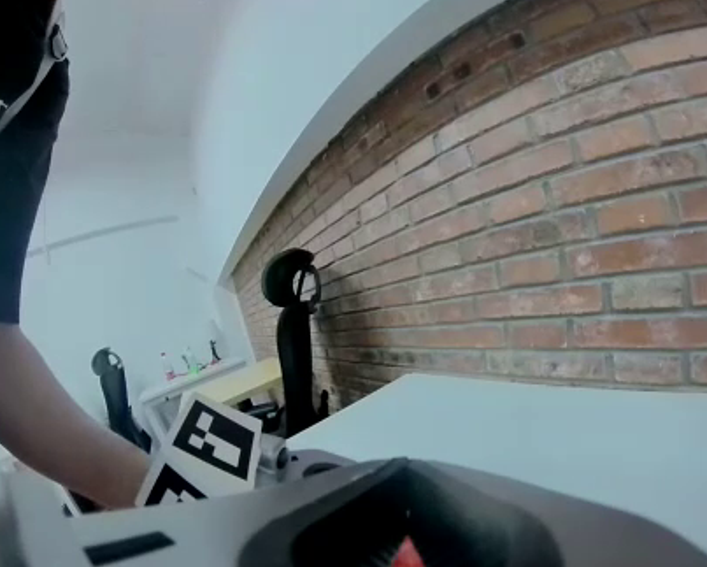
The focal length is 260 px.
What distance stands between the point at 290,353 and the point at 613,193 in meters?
0.693

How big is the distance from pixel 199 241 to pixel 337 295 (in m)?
1.907

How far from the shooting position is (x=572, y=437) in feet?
0.725

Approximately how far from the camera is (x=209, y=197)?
1.734 m

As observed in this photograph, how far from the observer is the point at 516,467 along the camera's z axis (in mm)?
220

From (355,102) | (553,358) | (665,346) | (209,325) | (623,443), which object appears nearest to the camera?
(623,443)

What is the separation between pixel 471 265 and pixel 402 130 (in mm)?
338

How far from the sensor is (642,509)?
0.087 meters

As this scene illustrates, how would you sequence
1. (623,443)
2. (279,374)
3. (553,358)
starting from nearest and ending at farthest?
1. (623,443)
2. (553,358)
3. (279,374)

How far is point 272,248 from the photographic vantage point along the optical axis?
4.222 ft

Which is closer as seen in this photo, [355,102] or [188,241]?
[355,102]

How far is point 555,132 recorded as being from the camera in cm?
31.3

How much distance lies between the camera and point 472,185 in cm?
44.6

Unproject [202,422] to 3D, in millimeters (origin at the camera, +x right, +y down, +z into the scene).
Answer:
(-105, 86, 159)

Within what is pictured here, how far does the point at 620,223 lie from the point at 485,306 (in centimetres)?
26.9

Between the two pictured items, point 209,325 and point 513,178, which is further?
point 209,325

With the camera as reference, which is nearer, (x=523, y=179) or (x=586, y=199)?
(x=586, y=199)

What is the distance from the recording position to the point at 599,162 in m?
0.267

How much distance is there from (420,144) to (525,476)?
23.76 inches

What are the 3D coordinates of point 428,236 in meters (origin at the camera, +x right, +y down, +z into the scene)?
(0.154, -0.103, 0.545)

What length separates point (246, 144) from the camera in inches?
39.13

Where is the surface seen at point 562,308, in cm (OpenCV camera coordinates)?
(32.5, 2.8, 33.6)

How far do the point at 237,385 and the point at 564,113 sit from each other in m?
1.375
